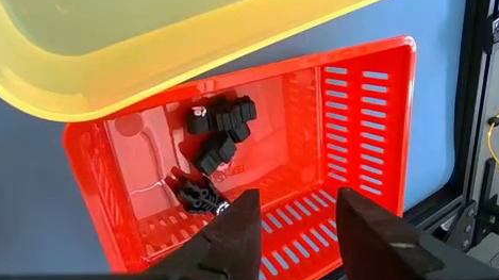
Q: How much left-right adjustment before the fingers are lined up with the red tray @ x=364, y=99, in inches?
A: 1.7 inches to the right.
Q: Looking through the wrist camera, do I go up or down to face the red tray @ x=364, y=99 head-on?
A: Move the hand up.
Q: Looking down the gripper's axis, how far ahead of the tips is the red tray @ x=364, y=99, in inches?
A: Looks like 3.7 inches.
